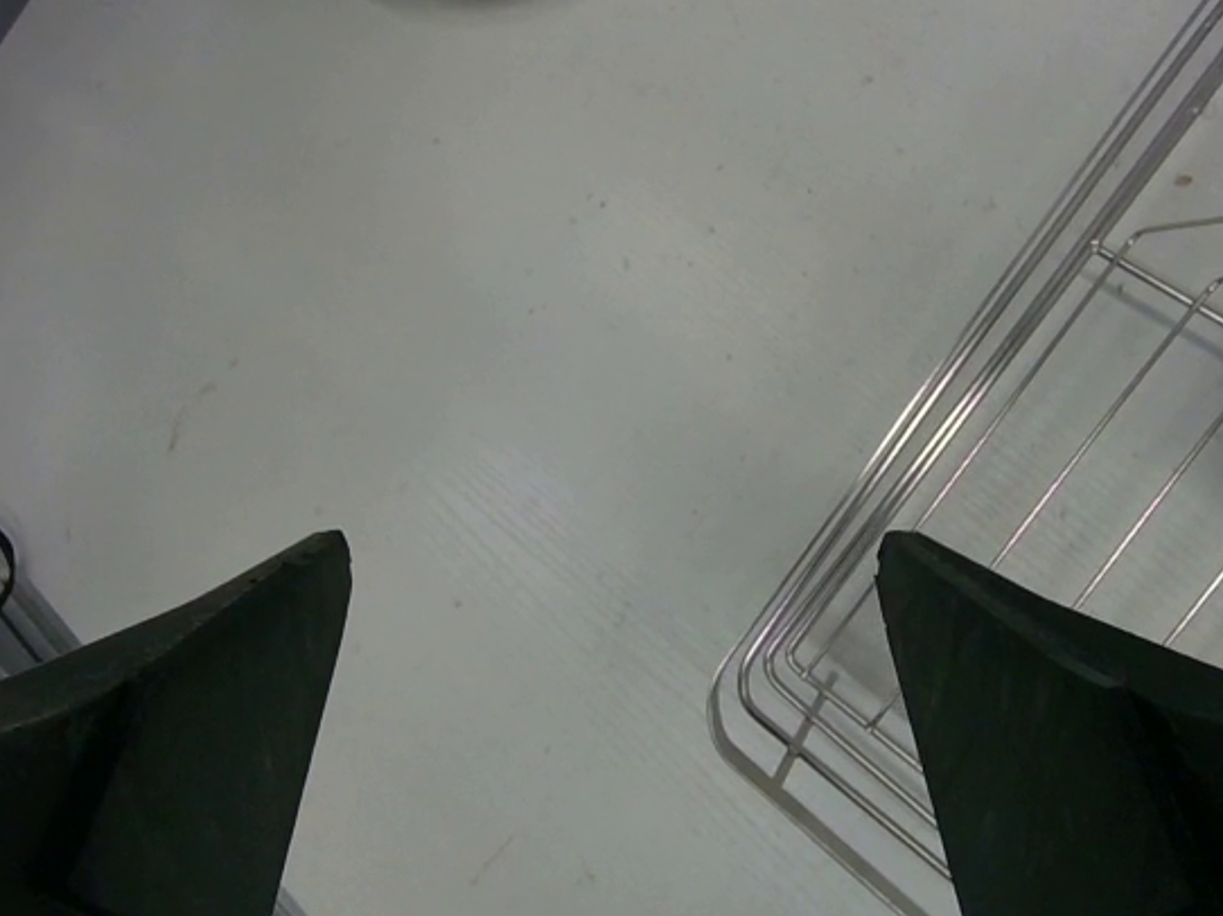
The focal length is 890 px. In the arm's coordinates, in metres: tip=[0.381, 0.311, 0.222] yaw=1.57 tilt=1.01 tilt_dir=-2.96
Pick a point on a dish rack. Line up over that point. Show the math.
Dish rack: pixel (1097, 445)
Spot straight below the gripper: (768, 545)
Gap right in the image ≈ 0.127 m
Gap up in the image ≈ 0.036 m
Image right, in the arm's axes = (cos(yaw), sin(yaw)) = (cos(1.57), sin(1.57)) = (0.001, 1.000)
Image up, in the arm's axes = (-sin(yaw), cos(yaw)) = (-1.000, 0.001)
Move = gap right × image right + gap up × image up = 0.127 × (0.001, 1.000) + 0.036 × (-1.000, 0.001) = (-0.036, 0.127) m
New position = tip + move = (0.381, 0.311) + (-0.036, 0.127) = (0.345, 0.438) m
Distance to move = √((-0.036)² + 0.127²) = 0.132 m
Lined up before moving (within 0.02 m)? 0.132 ≥ 0.02, so no
